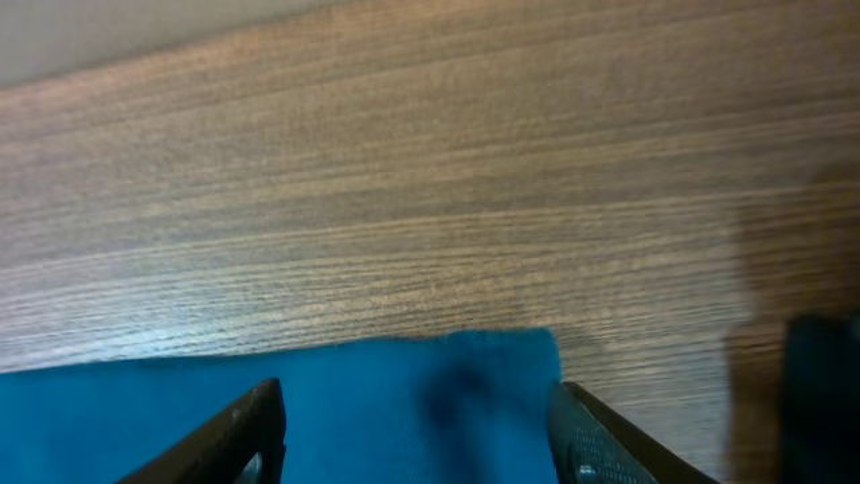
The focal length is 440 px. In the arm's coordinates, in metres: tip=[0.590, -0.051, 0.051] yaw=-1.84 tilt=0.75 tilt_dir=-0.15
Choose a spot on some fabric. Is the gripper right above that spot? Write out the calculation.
Fabric: at (413, 410)
Going straight down, the gripper lands at: (444, 394)
Offset right in the image ≈ -0.011 m
Offset up in the image ≈ -0.006 m
Image right, in the arm's axes = (cos(yaw), sin(yaw)) = (cos(-1.84), sin(-1.84)) = (-0.266, -0.964)
Image up, in the arm's axes = (-sin(yaw), cos(yaw)) = (0.964, -0.266)
Move = offset right · image right + offset up · image up = -0.011 · (-0.266, -0.964) + (-0.006) · (0.964, -0.266) = (-0.003, 0.012) m
New position = tip + move = (0.590, -0.051) + (-0.003, 0.012) = (0.587, -0.039) m
Distance to move = √((-0.003)² + 0.012²) = 0.012 m
Lined up (within 0.02 m)? 0.012 < 0.02, so yes
